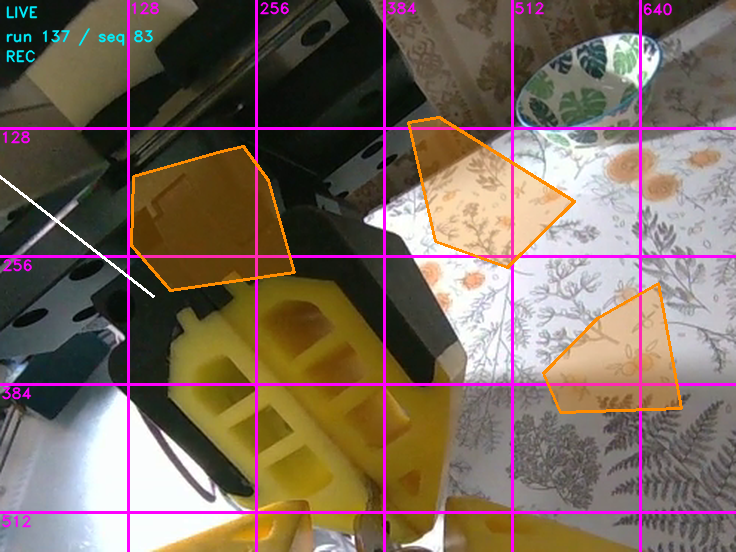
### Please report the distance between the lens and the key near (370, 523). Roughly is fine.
about 10 cm

